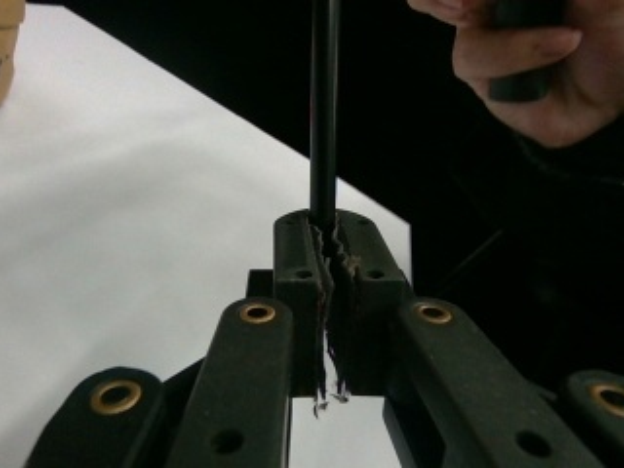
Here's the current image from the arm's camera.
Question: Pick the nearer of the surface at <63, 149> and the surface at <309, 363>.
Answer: The surface at <309, 363> is nearer.

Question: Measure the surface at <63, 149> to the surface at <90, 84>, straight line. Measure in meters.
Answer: Straight line: 0.128 meters.

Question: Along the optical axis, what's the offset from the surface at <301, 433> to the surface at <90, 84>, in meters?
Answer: That's about 0.168 meters.

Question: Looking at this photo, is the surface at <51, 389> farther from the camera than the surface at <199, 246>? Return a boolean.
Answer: false

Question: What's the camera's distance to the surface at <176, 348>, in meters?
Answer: It's roughly 0.198 meters from the lens.

